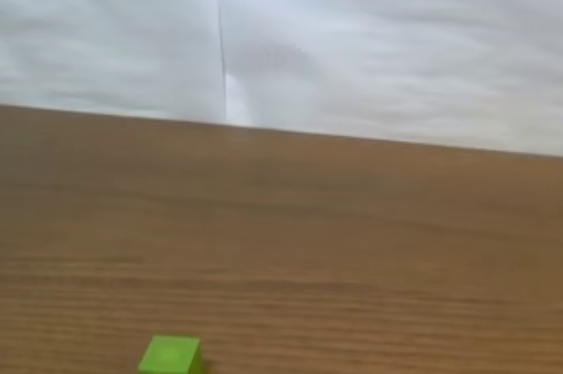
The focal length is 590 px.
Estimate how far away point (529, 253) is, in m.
0.465
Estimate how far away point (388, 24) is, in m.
0.569
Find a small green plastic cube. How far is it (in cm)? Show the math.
Pixel: (171, 367)
Endpoints: (140, 371), (203, 371)
Size in pixels = 203 − 140 = 63 px
Actual size ≈ 3.2 cm
Distance from the camera = focal length × actual size / size in pixels = 590 × 3.2 / 63 = 30.0 cm
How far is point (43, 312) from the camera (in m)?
0.375
